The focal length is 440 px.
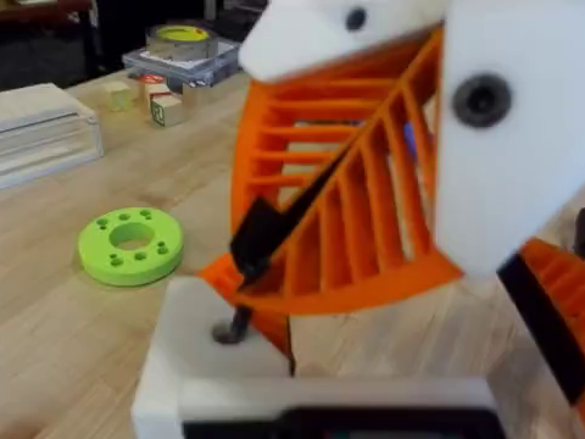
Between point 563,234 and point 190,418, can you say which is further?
point 563,234

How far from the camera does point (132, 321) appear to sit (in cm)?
34.1

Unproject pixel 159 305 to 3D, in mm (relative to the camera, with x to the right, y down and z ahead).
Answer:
(-108, 69, 356)

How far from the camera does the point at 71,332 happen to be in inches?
12.87

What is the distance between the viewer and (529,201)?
9.4 cm

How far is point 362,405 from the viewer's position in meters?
0.083

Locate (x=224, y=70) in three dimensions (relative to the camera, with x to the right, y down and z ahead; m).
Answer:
(-0.112, -0.247, 0.737)

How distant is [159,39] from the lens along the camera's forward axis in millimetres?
693

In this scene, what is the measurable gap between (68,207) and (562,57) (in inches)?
17.65

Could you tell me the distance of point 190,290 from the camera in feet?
0.447

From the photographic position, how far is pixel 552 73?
0.286ft

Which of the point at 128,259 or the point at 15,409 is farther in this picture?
the point at 128,259

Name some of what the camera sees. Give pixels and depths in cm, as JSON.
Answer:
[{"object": "green disc", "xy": [131, 245], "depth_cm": 40.1}, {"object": "screwdriver", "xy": [268, 232], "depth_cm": 14.7}]

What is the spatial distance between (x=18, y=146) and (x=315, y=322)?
36.2 centimetres

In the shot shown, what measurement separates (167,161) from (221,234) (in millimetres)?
148

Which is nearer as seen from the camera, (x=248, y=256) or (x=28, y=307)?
(x=248, y=256)

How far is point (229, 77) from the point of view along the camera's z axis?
2.485 feet

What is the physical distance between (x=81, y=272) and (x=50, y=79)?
2805 millimetres
